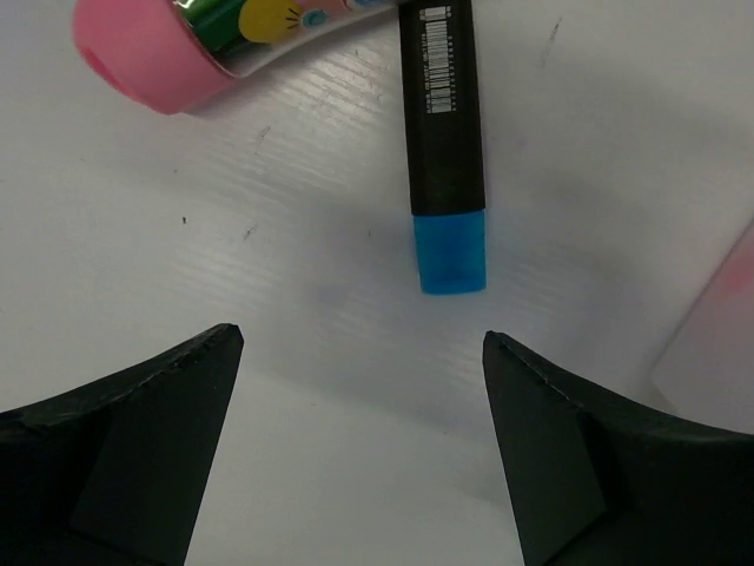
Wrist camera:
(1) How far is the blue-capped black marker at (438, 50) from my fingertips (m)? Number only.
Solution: 0.100
